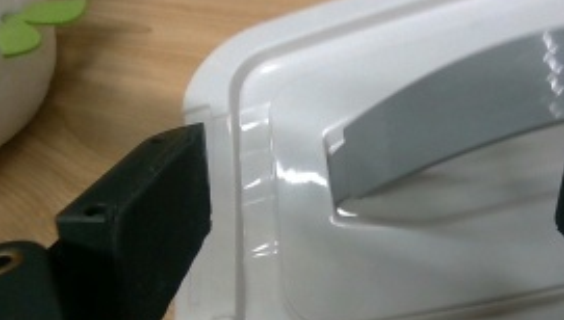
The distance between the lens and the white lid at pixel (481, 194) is 14.3 centimeters.
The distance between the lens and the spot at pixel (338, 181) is 15.1 centimeters.
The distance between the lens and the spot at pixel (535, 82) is 10.3 centimeters.
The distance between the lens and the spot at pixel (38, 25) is 21.6 centimeters.
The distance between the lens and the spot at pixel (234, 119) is 18.5 centimeters.
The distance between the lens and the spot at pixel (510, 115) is 10.4 centimeters.
